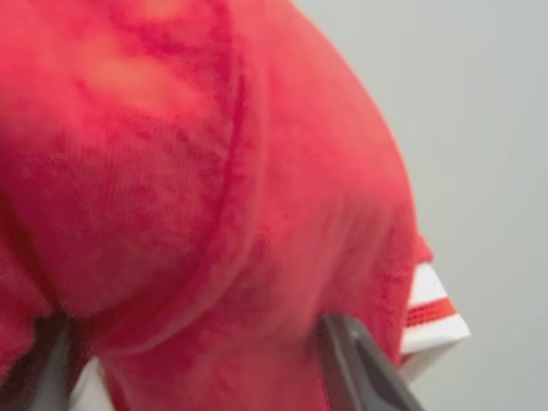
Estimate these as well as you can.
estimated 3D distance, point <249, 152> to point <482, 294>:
0.578 m
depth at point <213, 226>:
0.084 m
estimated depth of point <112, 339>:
0.090 m
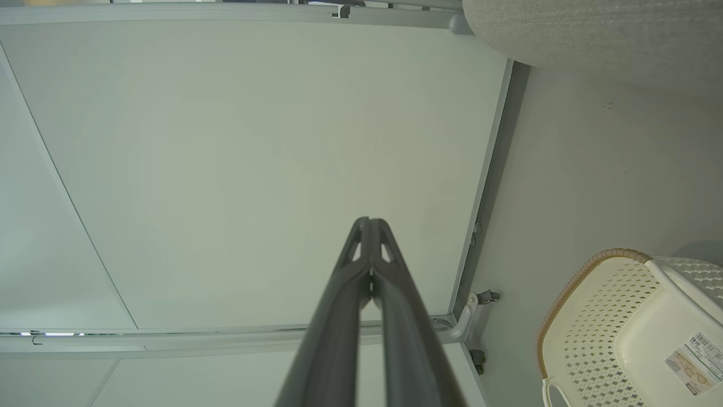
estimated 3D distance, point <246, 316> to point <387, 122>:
0.820 m
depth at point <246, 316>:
0.979 m
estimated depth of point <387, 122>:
0.701 m
